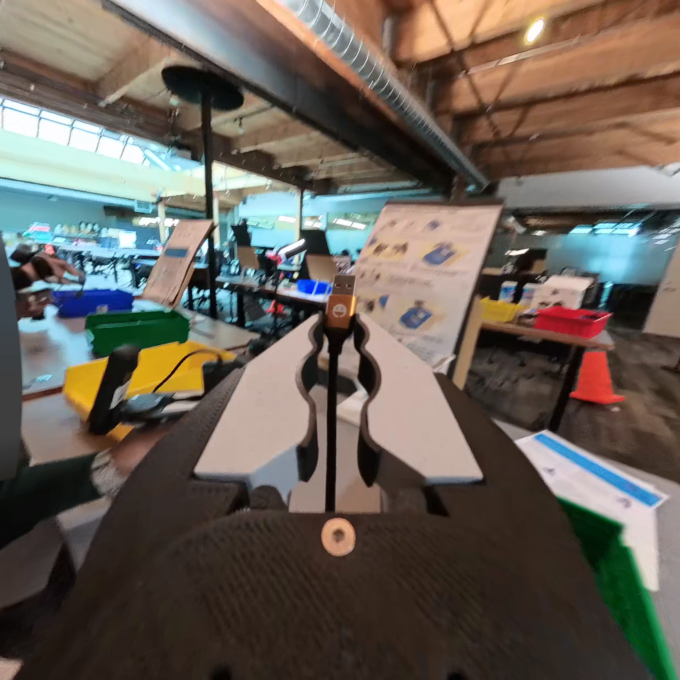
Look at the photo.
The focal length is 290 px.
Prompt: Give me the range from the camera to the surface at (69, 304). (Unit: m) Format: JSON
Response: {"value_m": 1.32}

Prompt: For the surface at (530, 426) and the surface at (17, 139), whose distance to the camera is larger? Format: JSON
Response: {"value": "surface at (17, 139)"}

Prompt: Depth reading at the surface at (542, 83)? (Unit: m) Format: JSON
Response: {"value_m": 3.28}

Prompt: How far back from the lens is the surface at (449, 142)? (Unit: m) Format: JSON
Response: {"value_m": 4.09}

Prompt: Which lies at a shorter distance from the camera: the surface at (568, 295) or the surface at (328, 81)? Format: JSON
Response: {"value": "surface at (568, 295)"}

